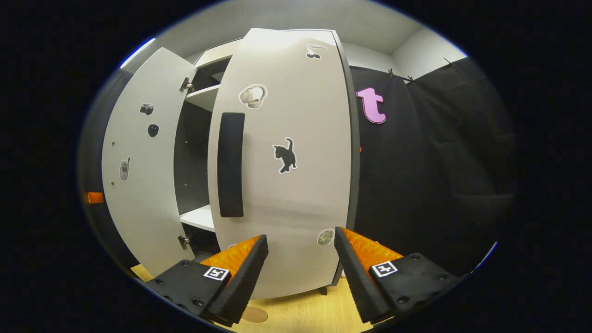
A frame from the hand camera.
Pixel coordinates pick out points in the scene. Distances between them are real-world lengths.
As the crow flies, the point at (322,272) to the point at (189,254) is 482 mm.
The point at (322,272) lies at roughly 314 mm from the camera.
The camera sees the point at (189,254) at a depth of 358 mm.
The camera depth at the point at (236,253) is 98 mm.
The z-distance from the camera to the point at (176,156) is 373 mm.
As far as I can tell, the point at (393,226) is 808 mm from the camera.
